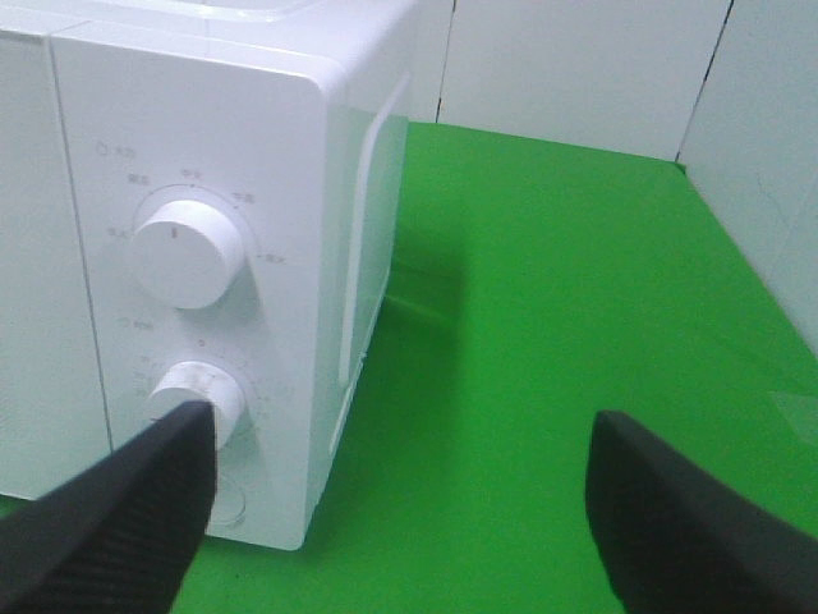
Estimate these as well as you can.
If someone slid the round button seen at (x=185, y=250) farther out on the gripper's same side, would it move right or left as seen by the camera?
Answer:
left
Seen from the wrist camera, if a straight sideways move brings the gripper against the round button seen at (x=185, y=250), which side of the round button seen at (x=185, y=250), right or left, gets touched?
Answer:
right
